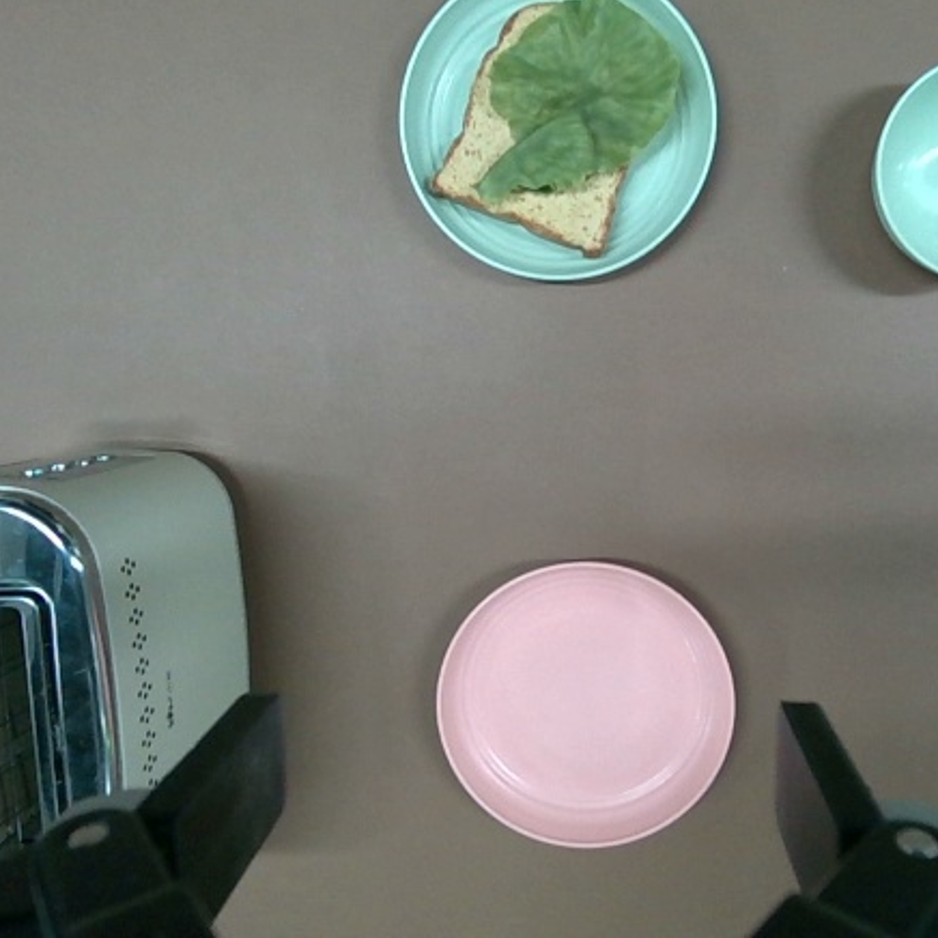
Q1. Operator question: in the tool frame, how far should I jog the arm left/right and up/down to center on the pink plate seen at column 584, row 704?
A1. 0.009 m right; 0.161 m down

